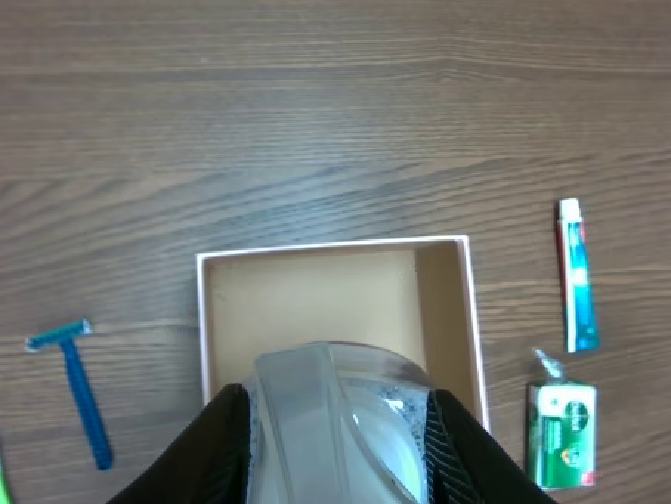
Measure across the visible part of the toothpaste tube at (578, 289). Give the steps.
True size ≈ 14.6 cm
Endpoints: (571, 198), (583, 350)
Size in pixels = √((583 − 571)² + (350 − 198)²) = 152 px
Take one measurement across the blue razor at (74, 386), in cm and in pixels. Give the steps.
True size ≈ 11.2 cm
Endpoints: (55, 330), (102, 469)
Size in pixels = √((102 − 55)² + (469 − 330)²) = 147 px
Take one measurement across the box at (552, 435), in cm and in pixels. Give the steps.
True size ≈ 5.9 cm
Endpoints: (530, 435), (595, 436)
Size in pixels = √((595 − 530)² + (436 − 435)²) = 65 px
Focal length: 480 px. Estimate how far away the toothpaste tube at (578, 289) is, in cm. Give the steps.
Depth = focal length × true size ÷ size in pixels = 480 × 14.6 ÷ 152 = 46.1 cm
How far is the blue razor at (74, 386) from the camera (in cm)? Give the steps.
Depth = focal length × true size ÷ size in pixels = 480 × 11.2 ÷ 147 = 36.6 cm
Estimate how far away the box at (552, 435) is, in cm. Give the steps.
Depth = focal length × true size ÷ size in pixels = 480 × 5.9 ÷ 65 = 43.6 cm
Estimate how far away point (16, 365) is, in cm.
36.4
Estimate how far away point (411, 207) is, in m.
0.45
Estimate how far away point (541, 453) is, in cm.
42.5
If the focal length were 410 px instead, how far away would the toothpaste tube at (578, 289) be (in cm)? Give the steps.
Depth = focal length × true size ÷ size in pixels = 410 × 14.6 ÷ 152 = 39.4 cm
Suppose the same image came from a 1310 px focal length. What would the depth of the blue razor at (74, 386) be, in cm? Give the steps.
Depth = focal length × true size ÷ size in pixels = 1310 × 11.2 ÷ 147 = 99.8 cm
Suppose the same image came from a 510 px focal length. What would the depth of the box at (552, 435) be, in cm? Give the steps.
Depth = focal length × true size ÷ size in pixels = 510 × 5.9 ÷ 65 = 46.3 cm
